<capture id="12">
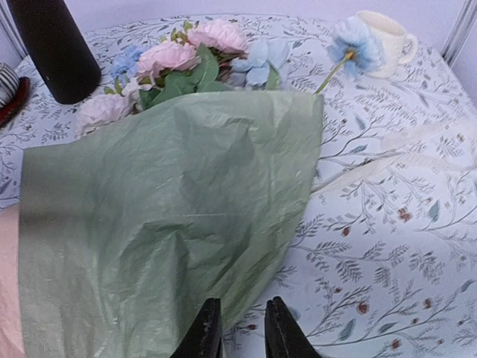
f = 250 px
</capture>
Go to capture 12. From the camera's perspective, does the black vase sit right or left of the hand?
Left.
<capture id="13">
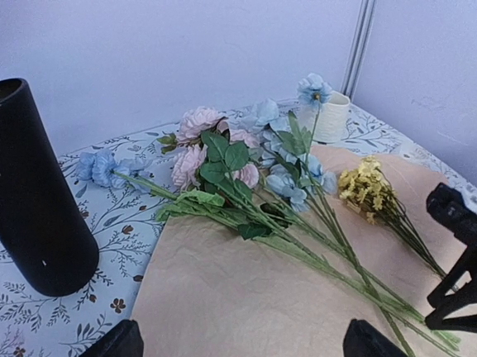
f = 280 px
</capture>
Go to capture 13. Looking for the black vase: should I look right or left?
Left.
